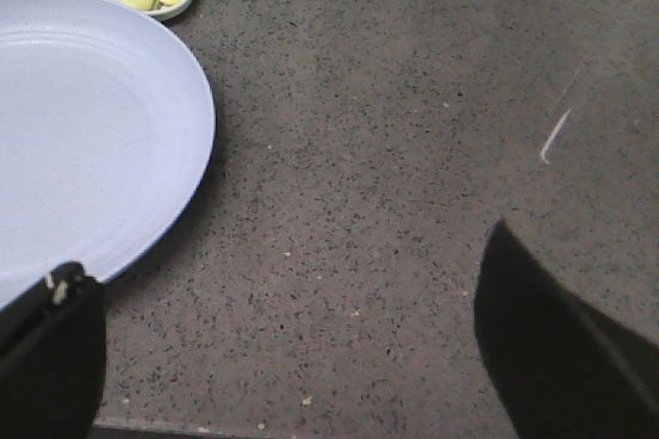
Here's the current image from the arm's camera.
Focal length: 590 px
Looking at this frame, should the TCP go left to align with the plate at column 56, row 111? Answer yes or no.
Yes
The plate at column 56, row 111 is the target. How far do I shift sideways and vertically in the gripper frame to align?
Left by 13.5cm, down by 3.7cm
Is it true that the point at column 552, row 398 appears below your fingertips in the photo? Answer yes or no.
Yes
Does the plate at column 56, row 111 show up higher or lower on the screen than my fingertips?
Higher
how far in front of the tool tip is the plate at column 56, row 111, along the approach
About 23.7cm
